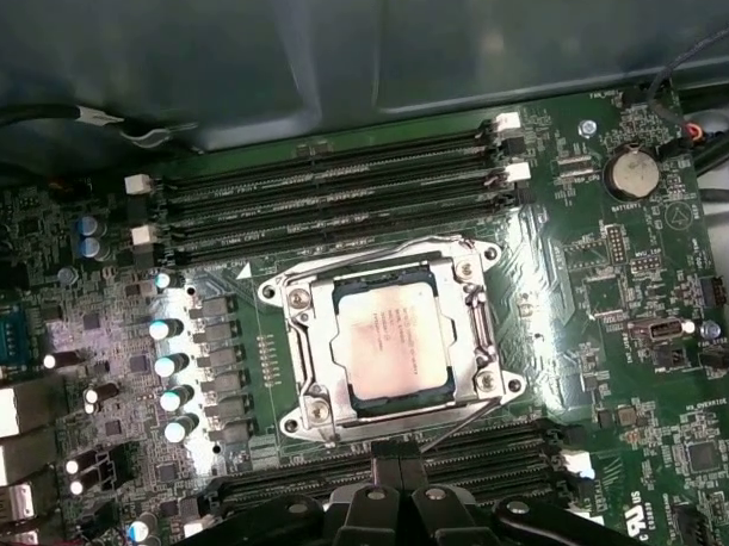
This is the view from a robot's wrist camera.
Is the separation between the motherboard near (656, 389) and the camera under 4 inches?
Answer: No
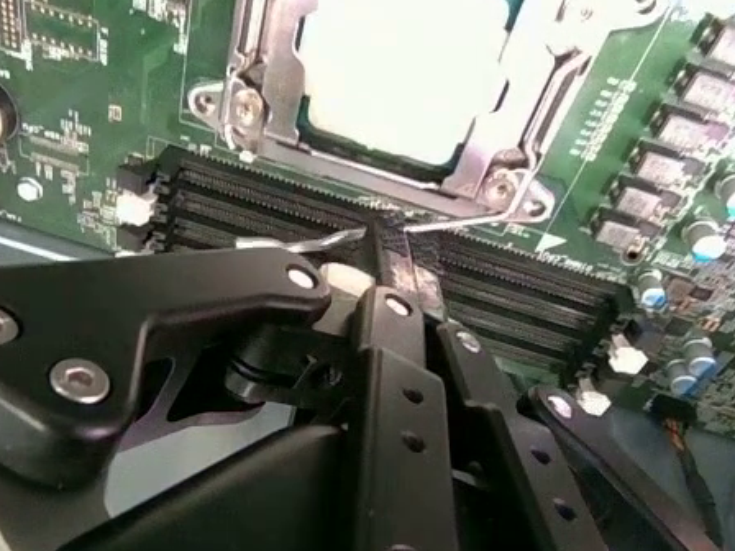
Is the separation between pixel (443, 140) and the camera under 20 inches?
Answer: Yes
